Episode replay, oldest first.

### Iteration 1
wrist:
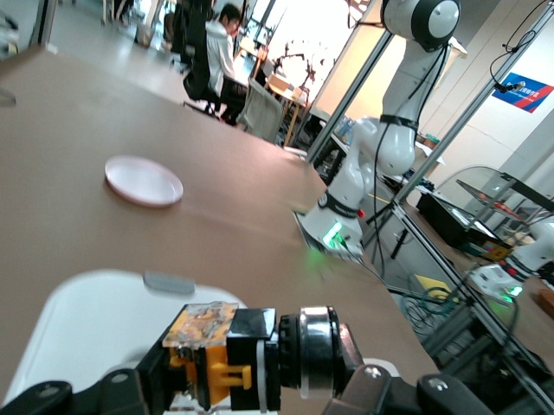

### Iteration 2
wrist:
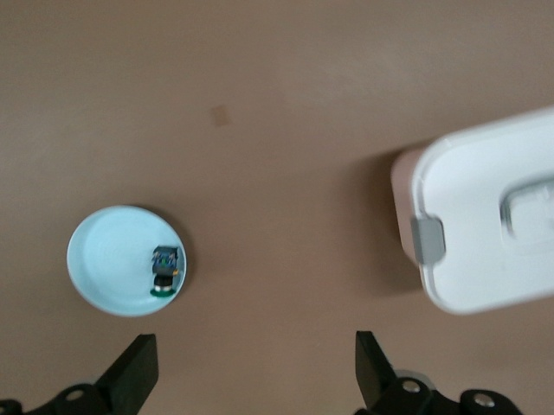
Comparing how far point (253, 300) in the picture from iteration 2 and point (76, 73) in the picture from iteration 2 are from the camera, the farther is point (253, 300) in the picture from iteration 2.
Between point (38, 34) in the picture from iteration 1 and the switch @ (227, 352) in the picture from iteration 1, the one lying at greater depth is point (38, 34) in the picture from iteration 1.
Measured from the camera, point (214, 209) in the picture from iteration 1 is 92.3 cm away.
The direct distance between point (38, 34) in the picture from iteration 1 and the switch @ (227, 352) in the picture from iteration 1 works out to 160.9 cm.
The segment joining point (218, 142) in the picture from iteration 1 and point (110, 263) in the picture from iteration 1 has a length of 84.4 cm.
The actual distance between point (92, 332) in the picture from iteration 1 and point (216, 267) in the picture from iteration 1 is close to 29.0 cm.
